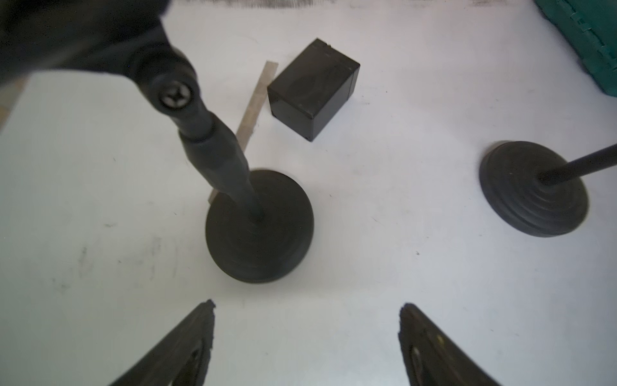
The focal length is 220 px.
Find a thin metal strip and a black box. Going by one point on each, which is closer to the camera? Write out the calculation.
Thin metal strip: pixel (257, 100), depth ≈ 30.1 cm
Black box: pixel (311, 88), depth ≈ 25.3 cm
Comparison: 25.3 < 30.1
Closer: black box
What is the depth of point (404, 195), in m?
0.254
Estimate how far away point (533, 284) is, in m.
0.222
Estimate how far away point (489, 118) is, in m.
0.301
